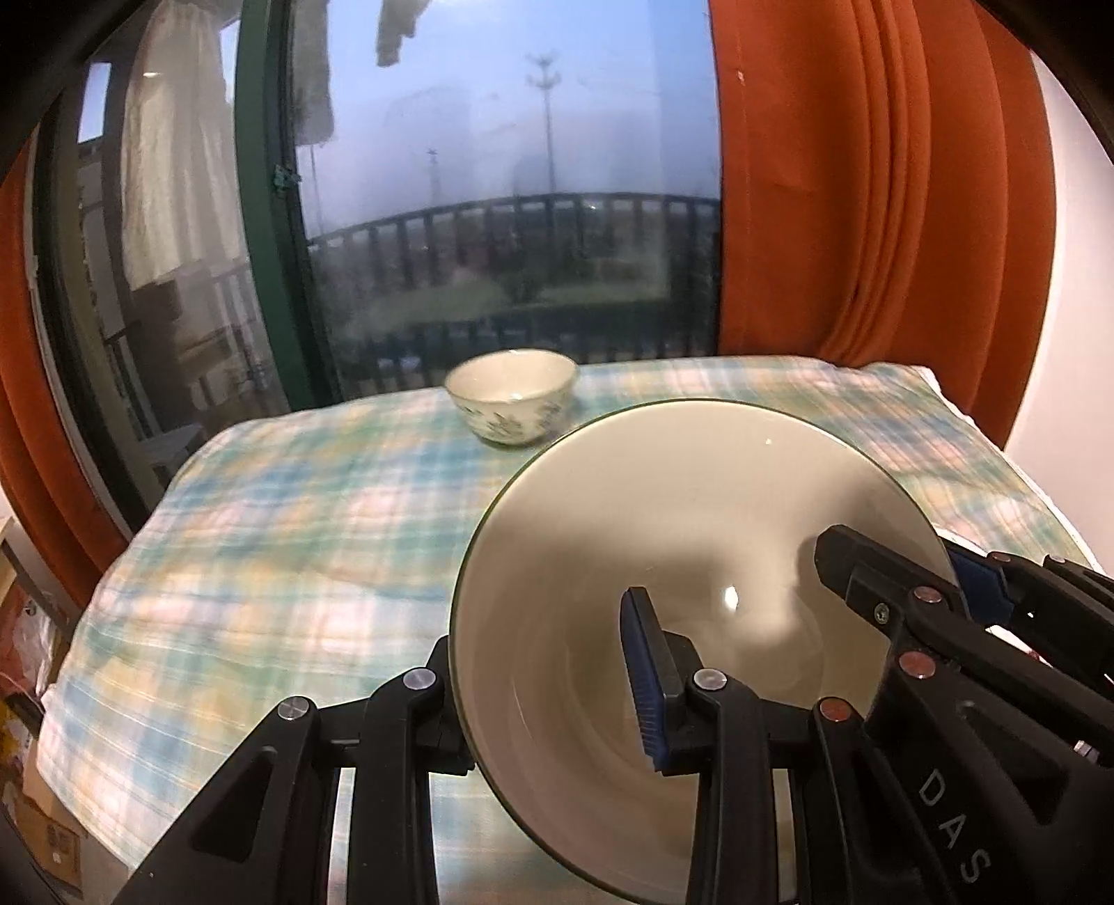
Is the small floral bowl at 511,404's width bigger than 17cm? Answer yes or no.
no
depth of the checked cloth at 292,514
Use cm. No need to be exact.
34cm
